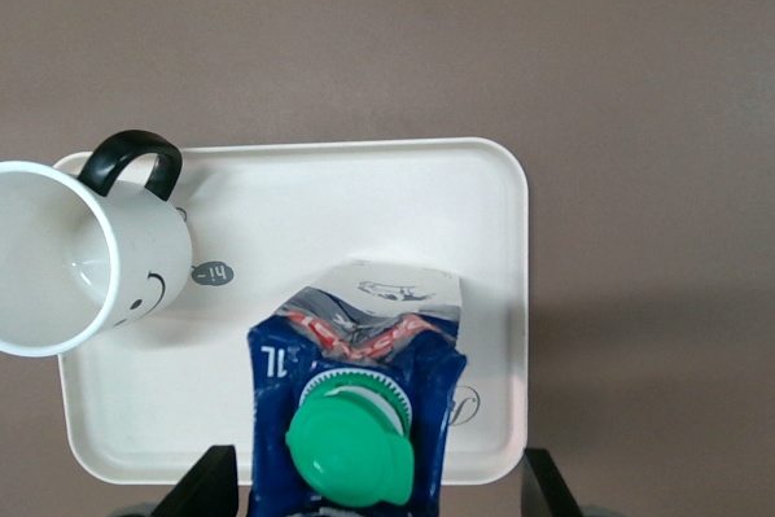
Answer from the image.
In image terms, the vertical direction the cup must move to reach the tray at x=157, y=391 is down.
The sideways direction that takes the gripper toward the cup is left.
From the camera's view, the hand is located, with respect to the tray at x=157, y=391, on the right.
